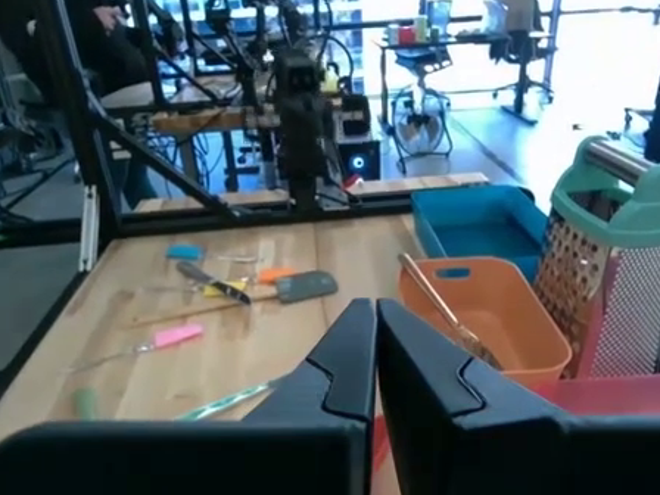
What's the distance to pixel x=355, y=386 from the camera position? 67 mm or so.
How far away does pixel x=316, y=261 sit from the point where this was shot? I'd say 774 mm.
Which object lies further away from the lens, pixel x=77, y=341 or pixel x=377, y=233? Probably pixel x=377, y=233.
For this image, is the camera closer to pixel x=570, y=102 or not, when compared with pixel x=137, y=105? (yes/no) no
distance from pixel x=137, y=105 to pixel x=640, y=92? Around 4027 mm, point to point.
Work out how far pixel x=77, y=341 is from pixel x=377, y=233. About 493 mm, straight-line.
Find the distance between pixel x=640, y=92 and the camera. I'd estimate 3963 mm.
